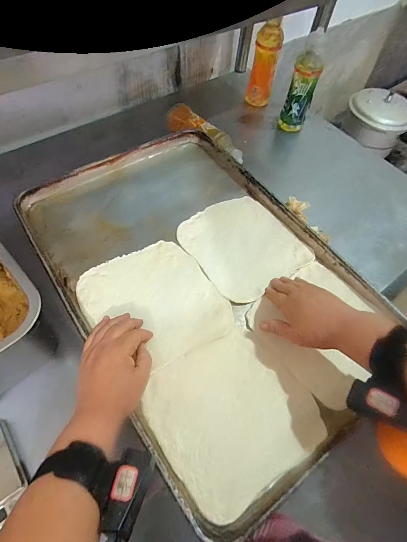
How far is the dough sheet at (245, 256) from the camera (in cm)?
55.5
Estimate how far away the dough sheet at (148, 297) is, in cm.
48.3
